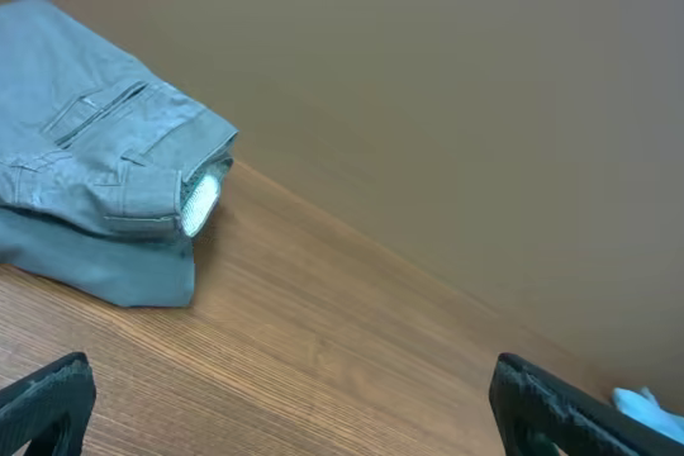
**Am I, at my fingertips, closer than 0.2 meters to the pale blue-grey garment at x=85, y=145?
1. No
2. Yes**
1.

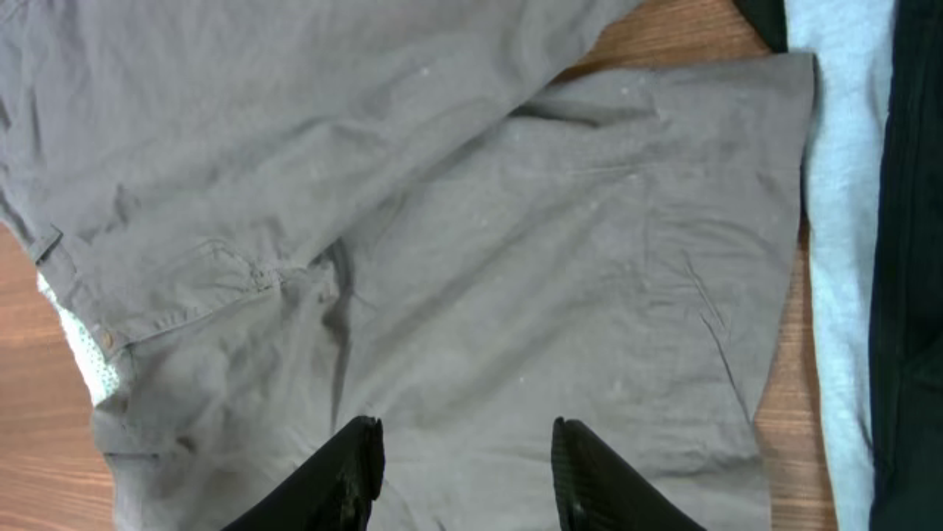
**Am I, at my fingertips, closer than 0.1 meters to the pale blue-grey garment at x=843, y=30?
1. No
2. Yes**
1.

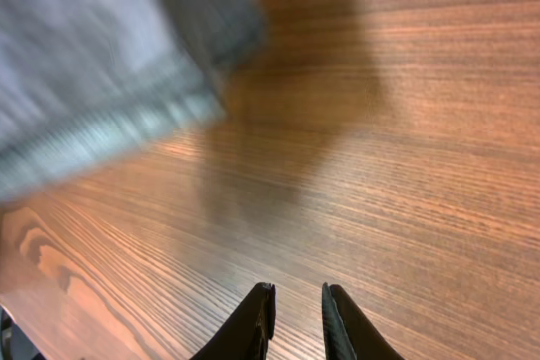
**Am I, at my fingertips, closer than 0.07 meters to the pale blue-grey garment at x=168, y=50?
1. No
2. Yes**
1.

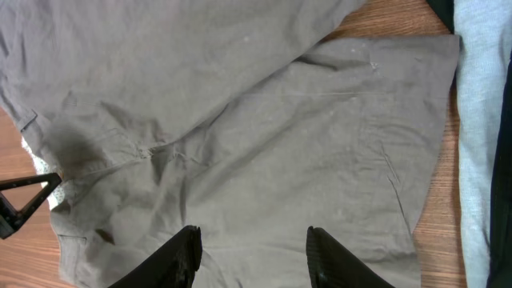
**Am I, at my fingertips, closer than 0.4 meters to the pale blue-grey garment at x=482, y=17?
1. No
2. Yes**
2.

